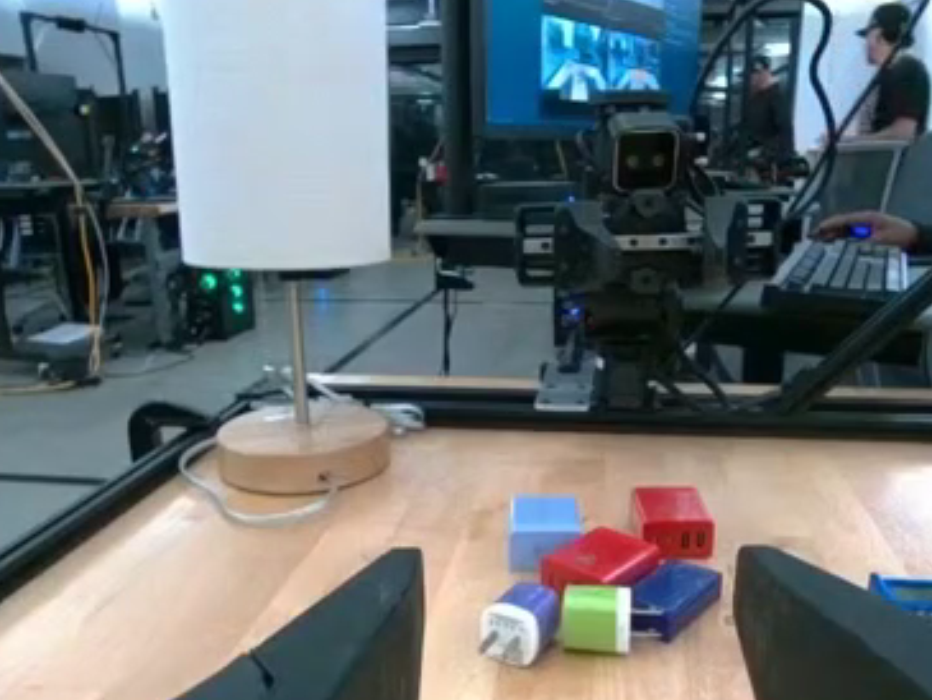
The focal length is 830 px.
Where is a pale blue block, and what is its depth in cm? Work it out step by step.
Pixel: (547, 522)
Edge pixels: (509, 533), (580, 533)
Size in pixels = 580 - 509 = 71 px
Physical size ~ 4.3 cm
Depth = focal length * physical size / size in pixels = 830 * 4.3 / 71 = 50.3 cm
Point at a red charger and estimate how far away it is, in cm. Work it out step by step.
Pixel: (672, 522)
Edge pixels: (631, 522), (711, 522)
Size in pixels = 711 - 631 = 80 px
Physical size ~ 4.8 cm
Depth = focal length * physical size / size in pixels = 830 * 4.8 / 80 = 49.8 cm
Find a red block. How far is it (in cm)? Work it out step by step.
Pixel: (608, 560)
Edge pixels: (543, 563), (658, 554)
Size in pixels = sqrt((658 - 543)**2 + (563 - 554)**2) = 115 px
Physical size ~ 6.6 cm
Depth = focal length * physical size / size in pixels = 830 * 6.6 / 115 = 47.6 cm
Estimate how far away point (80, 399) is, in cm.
398.2
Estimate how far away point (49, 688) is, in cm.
40.4
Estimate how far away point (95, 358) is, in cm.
432.7
